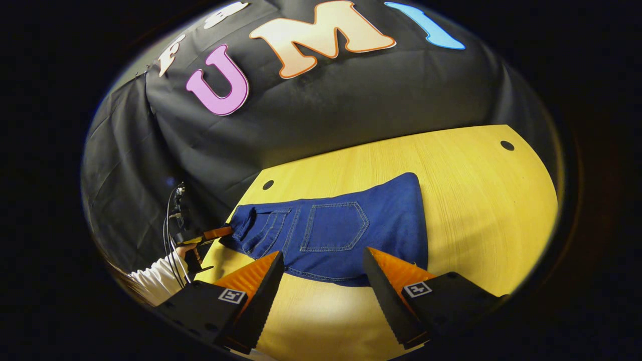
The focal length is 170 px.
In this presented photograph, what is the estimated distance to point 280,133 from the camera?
58.8cm

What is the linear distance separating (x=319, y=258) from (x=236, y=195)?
85.8cm

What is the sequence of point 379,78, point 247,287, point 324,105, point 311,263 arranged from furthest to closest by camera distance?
point 324,105 → point 379,78 → point 311,263 → point 247,287

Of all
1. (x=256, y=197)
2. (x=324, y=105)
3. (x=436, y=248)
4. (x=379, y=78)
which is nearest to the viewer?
(x=436, y=248)

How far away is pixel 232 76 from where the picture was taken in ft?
1.261

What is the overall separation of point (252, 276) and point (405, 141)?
55.6cm

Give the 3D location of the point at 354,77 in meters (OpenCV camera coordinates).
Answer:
(0.096, -0.357, 0.370)

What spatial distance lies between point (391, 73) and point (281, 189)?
582mm

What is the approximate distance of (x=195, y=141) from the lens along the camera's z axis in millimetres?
620

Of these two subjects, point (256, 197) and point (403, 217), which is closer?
point (403, 217)

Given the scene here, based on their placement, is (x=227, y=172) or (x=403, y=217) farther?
(x=227, y=172)

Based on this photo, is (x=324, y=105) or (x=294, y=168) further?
(x=294, y=168)

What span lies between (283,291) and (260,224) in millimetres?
231

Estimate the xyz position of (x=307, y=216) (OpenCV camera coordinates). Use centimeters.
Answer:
(-3.3, 8.6, 37.4)

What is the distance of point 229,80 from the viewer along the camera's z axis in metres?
0.400

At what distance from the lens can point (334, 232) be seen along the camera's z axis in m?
0.309

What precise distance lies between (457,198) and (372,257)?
0.268 m

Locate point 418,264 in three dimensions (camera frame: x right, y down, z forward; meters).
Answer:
(0.145, 0.136, 0.180)

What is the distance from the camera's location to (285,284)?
27.4cm

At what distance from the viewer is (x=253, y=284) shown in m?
0.083

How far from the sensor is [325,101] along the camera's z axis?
0.453m

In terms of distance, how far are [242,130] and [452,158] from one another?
0.770 m

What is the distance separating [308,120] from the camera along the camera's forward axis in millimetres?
523
